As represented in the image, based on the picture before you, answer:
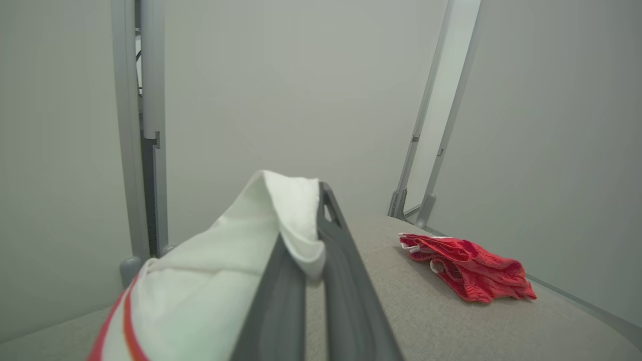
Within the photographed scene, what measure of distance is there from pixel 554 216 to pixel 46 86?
116.5cm

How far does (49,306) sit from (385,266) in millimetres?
608

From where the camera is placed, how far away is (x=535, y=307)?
1.193 feet

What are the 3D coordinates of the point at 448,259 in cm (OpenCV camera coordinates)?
(19.3, 13.1, 36.8)

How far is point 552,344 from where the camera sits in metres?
0.300

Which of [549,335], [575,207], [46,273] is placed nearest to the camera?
[549,335]

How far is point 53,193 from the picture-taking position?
0.365 metres

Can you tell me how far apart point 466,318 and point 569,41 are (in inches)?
32.14

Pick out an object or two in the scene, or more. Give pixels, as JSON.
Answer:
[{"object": "white cloth", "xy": [251, 261]}]

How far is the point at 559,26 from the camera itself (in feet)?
2.147

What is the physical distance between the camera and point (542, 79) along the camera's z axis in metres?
0.701

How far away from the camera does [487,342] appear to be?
0.955 ft

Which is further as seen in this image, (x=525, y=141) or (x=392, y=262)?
(x=525, y=141)

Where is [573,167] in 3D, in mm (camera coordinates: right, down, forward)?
(713, -15, 665)

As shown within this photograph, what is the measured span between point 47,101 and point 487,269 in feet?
2.185

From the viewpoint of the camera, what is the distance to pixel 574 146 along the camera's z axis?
661mm

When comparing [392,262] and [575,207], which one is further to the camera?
[575,207]

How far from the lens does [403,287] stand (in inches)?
14.22
